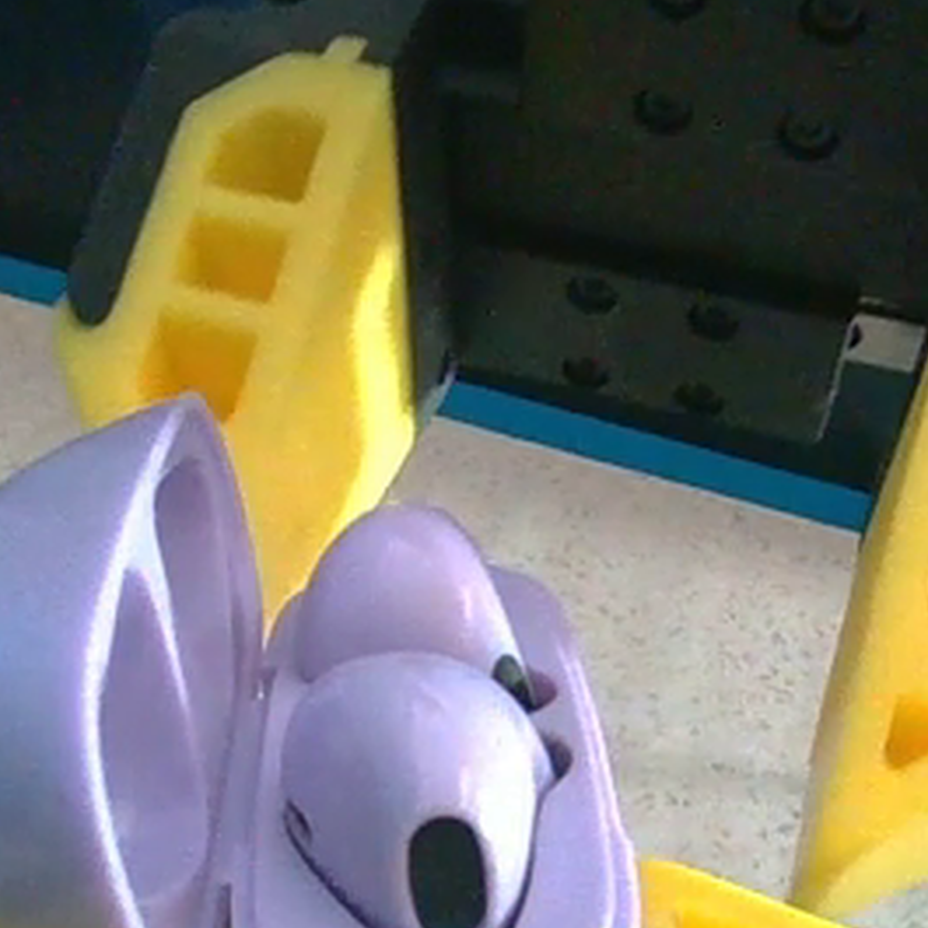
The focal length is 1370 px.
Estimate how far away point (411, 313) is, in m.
0.16
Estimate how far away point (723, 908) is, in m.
0.08
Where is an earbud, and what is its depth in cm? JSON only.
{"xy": [418, 772], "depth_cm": 6.2}
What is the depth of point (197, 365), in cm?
13.2
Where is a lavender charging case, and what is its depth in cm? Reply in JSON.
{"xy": [85, 695], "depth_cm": 5.8}
